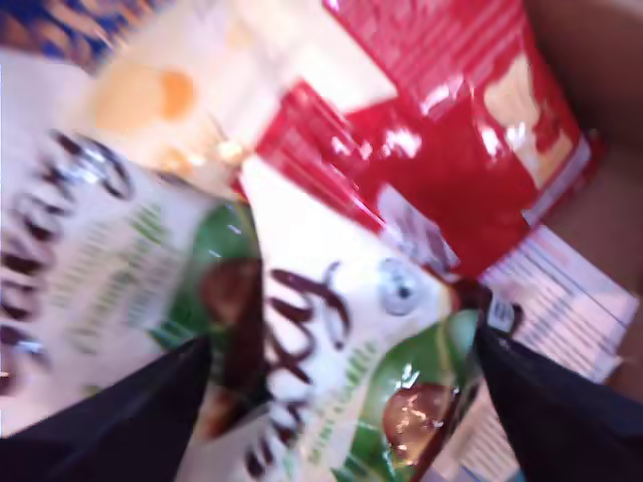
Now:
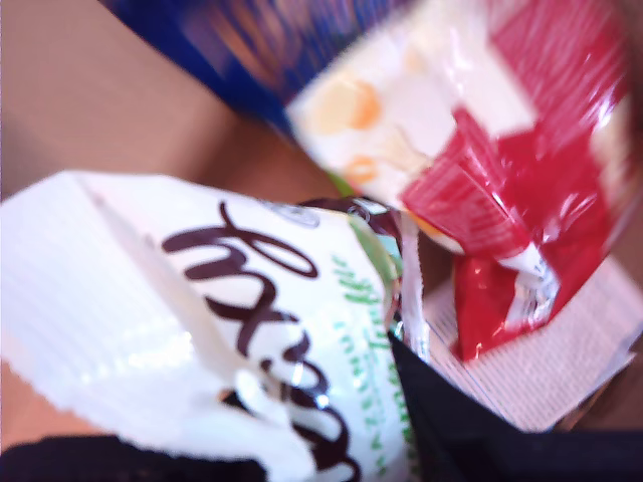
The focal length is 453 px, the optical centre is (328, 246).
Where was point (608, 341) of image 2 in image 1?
[602, 351]
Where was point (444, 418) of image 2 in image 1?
on the gripper
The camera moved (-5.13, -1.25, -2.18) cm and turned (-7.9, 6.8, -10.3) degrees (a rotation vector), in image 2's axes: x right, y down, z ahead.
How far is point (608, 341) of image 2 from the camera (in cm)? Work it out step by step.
In image 1: (602, 351)
Lens distortion: small
With the camera's turn undone = (602, 351) rotated by (7.9, -6.8, 10.3) degrees = (512, 321)
Parallax in x = 512 − 608 = -96 px
Pixels from centre = 512 − 328 = 184 px
Depth = (focal length × move right − pixels from centre × move ahead) ÷ parallax = (453 × (-5.13) − 184 × (-2.18)) ÷ (-96) = (-2323.89 − (-401.12)) ÷ (-96) = -1922.77 ÷ (-96) = 20.0 cm
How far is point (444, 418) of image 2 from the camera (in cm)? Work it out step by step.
In image 1: it moves with the camera, so can't triangulate
Depth ≈ 8.3 cm
